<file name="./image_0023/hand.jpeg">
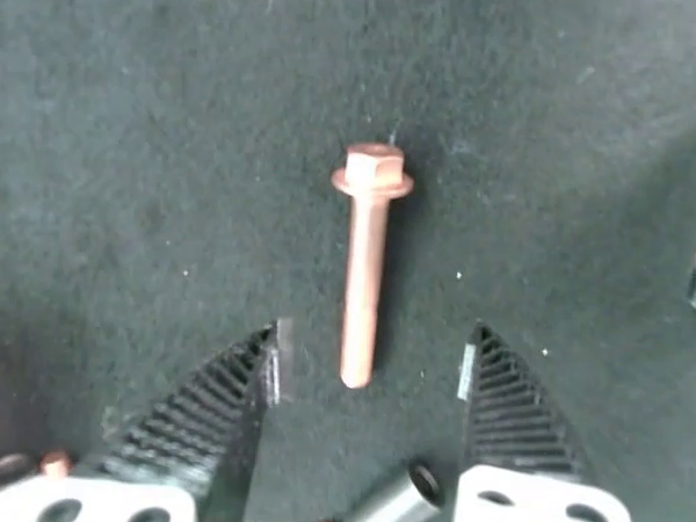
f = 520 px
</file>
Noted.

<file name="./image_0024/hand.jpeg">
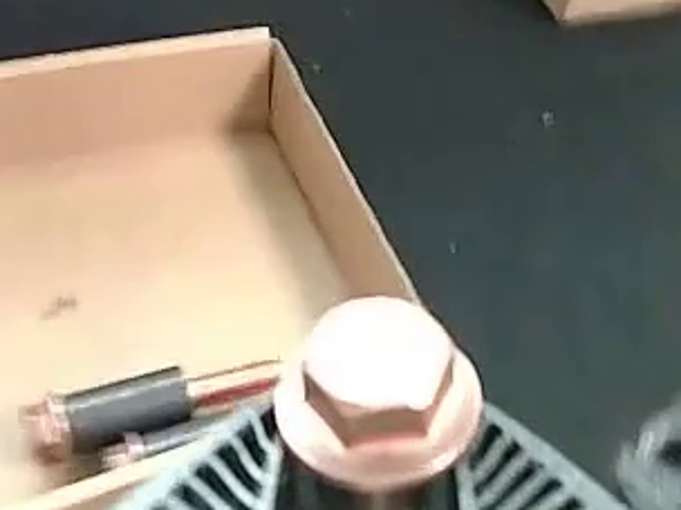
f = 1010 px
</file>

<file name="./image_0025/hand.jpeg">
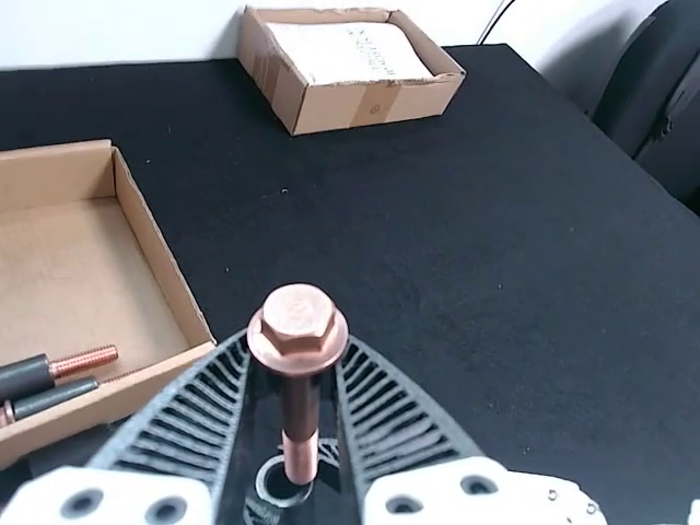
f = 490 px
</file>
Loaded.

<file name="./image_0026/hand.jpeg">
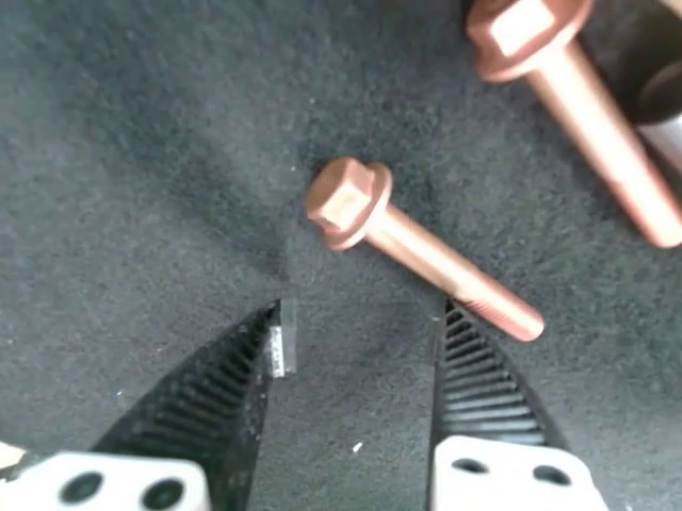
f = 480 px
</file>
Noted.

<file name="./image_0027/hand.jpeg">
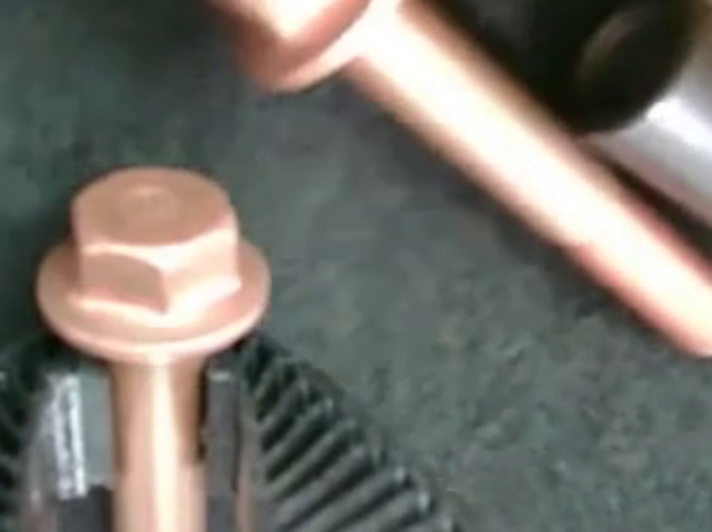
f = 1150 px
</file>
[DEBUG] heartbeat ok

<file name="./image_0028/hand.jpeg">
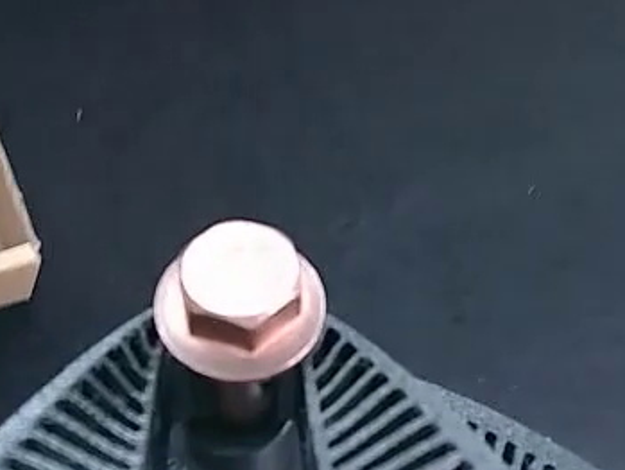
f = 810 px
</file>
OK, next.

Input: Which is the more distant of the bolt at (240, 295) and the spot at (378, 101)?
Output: The spot at (378, 101)
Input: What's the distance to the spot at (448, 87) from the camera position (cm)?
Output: 39.2 centimeters
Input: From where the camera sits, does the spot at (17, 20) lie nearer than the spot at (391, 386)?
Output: No
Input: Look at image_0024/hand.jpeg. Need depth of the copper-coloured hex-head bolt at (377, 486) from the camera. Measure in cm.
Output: 10.8 centimeters
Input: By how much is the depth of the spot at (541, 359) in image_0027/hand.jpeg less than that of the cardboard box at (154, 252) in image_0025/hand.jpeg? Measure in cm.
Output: 16.1 centimeters
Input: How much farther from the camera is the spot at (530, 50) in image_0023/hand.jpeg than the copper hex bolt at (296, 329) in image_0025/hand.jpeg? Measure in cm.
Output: 2.8 centimeters
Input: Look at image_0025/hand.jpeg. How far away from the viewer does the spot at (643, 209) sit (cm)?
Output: 51.6 centimeters
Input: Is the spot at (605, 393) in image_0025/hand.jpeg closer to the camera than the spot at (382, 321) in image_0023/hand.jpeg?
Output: No
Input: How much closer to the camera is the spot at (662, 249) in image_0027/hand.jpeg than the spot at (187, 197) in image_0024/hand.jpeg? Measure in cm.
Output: 24.9 centimeters
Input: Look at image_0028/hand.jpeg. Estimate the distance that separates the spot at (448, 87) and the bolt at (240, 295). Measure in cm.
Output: 30.7 centimeters
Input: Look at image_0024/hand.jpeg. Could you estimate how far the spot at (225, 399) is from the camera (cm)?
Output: 32.2 centimeters
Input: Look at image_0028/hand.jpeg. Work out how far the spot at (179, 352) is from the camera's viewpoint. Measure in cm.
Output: 10.8 centimeters
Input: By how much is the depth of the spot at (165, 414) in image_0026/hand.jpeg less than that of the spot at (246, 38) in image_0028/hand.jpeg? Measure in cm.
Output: 27.3 centimeters
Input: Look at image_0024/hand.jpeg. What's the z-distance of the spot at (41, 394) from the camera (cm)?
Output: 32.3 centimeters
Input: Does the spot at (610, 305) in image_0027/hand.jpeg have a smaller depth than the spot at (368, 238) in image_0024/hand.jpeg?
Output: Yes
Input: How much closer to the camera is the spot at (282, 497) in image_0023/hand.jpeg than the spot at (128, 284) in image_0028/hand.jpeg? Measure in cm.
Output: 9.1 centimeters
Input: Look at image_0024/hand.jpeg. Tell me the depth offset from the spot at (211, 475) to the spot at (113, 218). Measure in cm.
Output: 26.0 centimeters
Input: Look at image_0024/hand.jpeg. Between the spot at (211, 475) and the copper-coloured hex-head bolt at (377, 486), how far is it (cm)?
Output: 1.8 centimeters
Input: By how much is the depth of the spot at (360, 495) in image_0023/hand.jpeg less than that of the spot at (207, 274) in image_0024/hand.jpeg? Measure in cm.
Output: 15.5 centimeters
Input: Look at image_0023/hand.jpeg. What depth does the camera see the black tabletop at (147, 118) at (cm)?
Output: 14.2 centimeters
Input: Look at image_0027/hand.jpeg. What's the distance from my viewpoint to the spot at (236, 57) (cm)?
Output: 11.7 centimeters
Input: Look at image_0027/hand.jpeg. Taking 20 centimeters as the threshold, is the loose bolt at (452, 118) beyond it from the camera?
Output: No
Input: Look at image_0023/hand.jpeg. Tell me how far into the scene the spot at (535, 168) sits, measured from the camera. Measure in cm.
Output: 14.6 centimeters
